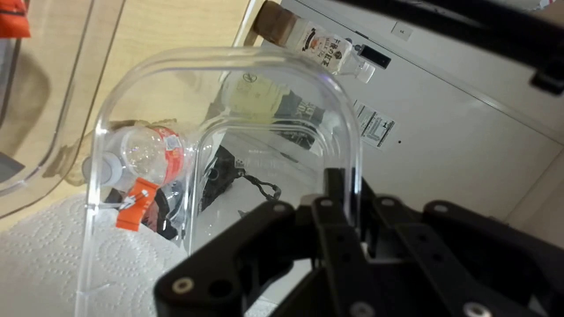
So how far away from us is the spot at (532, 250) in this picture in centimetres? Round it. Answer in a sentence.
It's roughly 9 centimetres from the lens.
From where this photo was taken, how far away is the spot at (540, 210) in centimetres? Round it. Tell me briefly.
Maybe 222 centimetres.
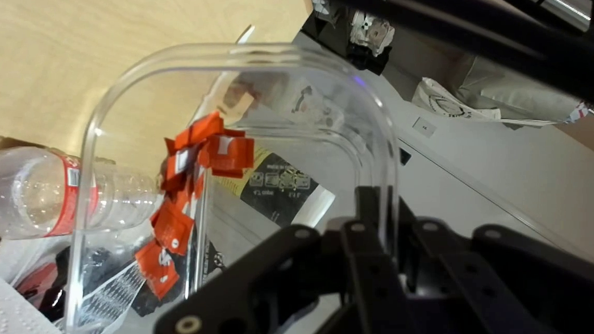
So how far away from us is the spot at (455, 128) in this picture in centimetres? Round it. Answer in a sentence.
It's roughly 218 centimetres from the lens.
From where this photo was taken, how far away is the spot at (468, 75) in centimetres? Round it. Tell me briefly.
Maybe 157 centimetres.
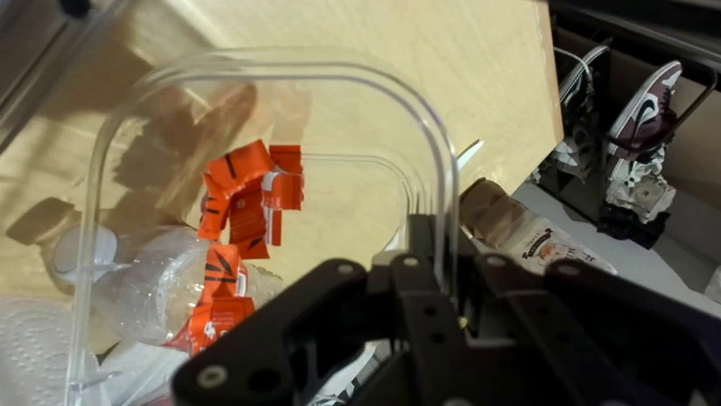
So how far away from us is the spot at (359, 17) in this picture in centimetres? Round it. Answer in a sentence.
It's roughly 27 centimetres from the lens.
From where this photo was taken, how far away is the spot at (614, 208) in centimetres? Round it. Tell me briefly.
Maybe 164 centimetres.
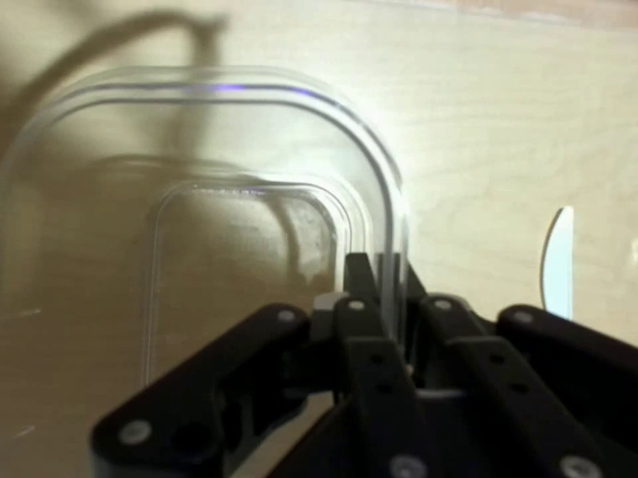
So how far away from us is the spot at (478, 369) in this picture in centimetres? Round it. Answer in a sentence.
It's roughly 9 centimetres from the lens.
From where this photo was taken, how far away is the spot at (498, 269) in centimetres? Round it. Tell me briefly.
Maybe 26 centimetres.
